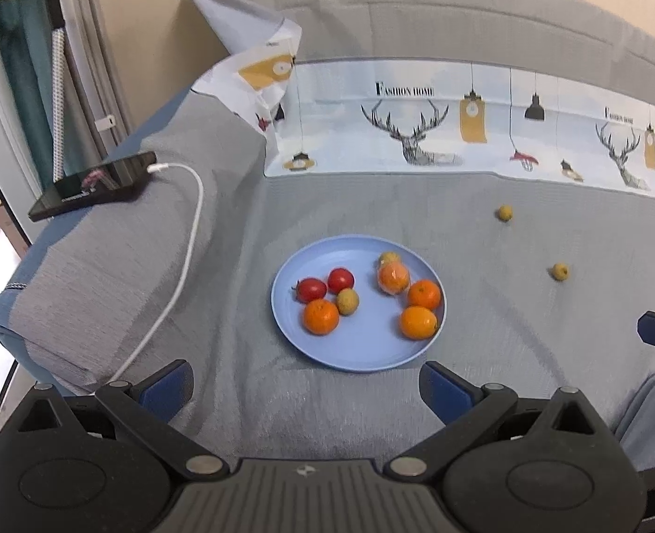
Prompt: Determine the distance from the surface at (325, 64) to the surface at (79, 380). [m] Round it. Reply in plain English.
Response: As the crow flies, the surface at (325, 64) to the surface at (79, 380) is 0.69 metres.

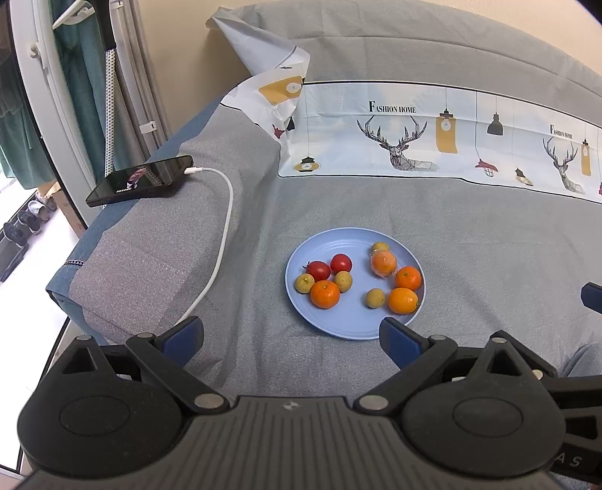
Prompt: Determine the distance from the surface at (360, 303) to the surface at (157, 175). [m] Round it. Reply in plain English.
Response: As the crow flies, the surface at (360, 303) to the surface at (157, 175) is 0.32 metres.

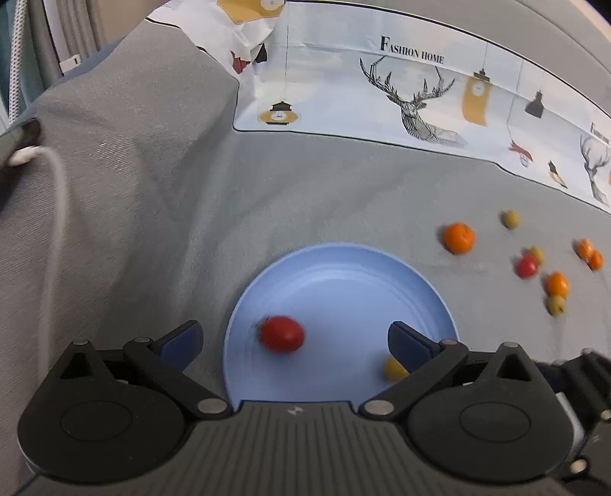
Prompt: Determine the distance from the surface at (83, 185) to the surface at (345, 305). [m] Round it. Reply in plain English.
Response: As the crow flies, the surface at (83, 185) to the surface at (345, 305) is 0.22 metres.

